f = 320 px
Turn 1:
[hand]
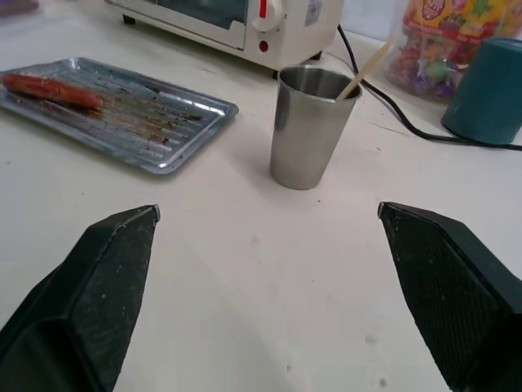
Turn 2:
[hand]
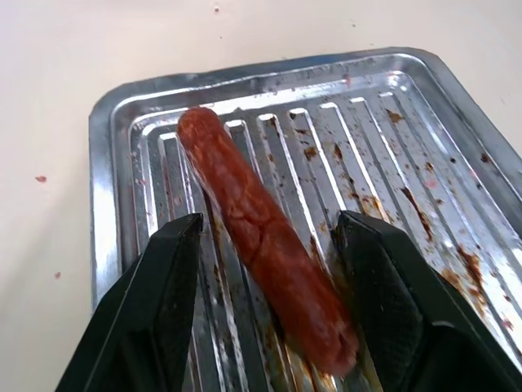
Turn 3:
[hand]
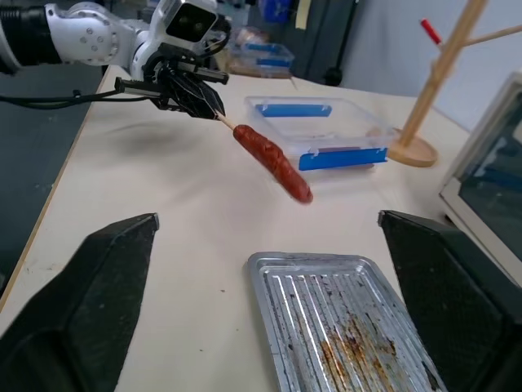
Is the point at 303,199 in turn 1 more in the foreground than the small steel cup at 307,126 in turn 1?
no

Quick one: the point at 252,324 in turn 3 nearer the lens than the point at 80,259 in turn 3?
no

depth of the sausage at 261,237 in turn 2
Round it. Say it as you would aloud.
nine centimetres

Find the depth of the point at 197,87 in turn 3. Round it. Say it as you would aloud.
thirty-two centimetres

